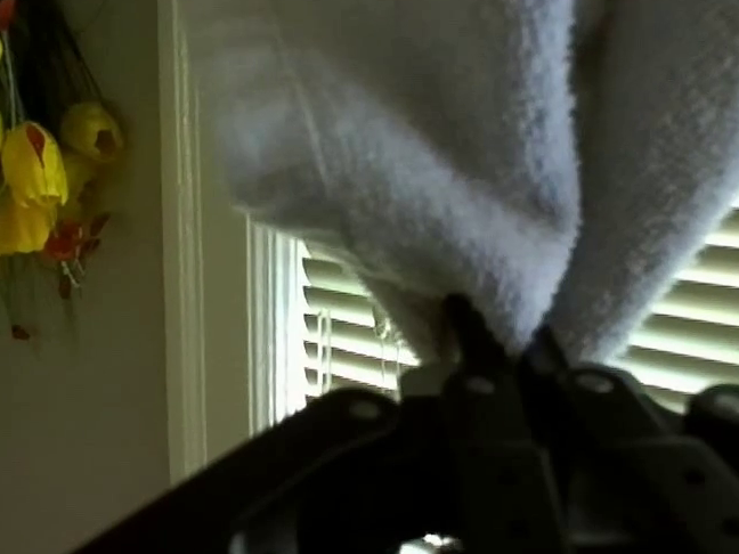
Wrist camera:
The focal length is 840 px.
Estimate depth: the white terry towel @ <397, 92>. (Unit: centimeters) 13.5 centimeters.
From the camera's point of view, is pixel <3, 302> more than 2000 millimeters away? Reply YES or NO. NO.
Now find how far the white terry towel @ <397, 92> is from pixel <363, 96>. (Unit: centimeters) 0.6 centimeters.
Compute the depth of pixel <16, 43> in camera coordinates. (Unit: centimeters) 59.4 centimeters.
